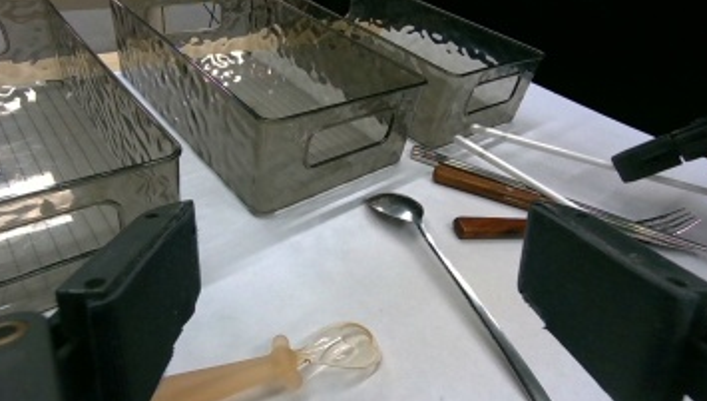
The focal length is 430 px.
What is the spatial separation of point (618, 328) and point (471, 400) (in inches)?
6.59

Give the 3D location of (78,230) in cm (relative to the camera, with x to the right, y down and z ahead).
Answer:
(-16.6, 1.8, 25.0)

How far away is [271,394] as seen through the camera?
0.203 metres

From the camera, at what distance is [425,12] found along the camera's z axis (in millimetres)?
534

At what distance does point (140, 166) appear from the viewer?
0.640 ft

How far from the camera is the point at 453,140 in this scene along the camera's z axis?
1.371ft

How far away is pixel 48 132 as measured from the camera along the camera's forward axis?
31.7 centimetres

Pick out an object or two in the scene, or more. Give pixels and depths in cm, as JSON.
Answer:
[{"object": "plastic spoon", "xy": [263, 368], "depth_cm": 20.0}]

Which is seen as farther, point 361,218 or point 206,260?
point 361,218

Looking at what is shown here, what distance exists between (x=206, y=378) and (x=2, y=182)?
204mm

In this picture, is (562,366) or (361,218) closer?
(562,366)

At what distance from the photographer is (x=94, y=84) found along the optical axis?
296 mm

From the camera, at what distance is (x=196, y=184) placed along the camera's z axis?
30.8 centimetres

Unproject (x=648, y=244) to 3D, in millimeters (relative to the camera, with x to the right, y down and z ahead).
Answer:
(232, 34, 354)

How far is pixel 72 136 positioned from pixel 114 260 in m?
0.314

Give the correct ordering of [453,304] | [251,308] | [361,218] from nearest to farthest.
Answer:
[251,308], [453,304], [361,218]

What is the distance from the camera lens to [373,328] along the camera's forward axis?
0.799ft

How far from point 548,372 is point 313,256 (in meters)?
0.148
